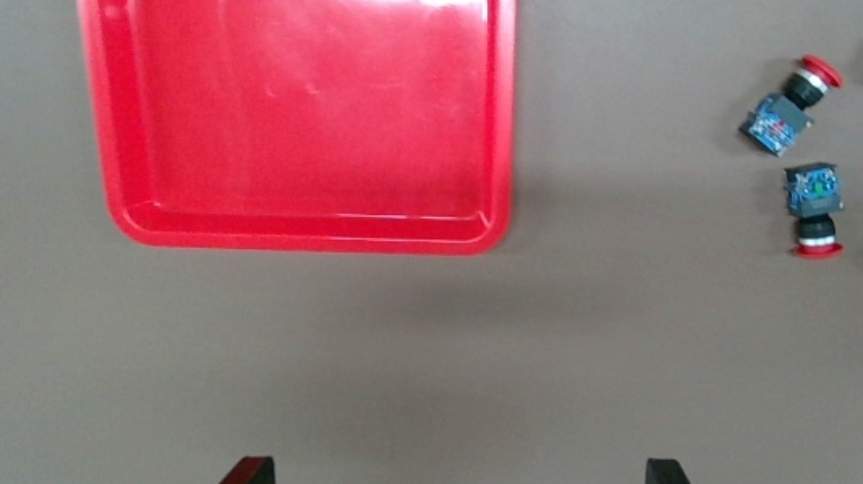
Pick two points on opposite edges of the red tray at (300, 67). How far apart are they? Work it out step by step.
Actual span ~ 33.2 cm
Edges: (89, 72), (513, 84)
Apparent span = sqrt((513 - 89)**2 + (84 - 72)**2) = 424 px
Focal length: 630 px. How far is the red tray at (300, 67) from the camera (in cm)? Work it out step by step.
Depth = focal length * actual span / apparent span = 630 * 33.2 / 424 = 49.3 cm
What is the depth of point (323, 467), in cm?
61.1
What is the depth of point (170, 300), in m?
0.56
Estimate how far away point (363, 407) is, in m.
0.59
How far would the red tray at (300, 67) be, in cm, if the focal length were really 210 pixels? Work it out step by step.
Depth = focal length * actual span / apparent span = 210 * 33.2 / 424 = 16.4 cm
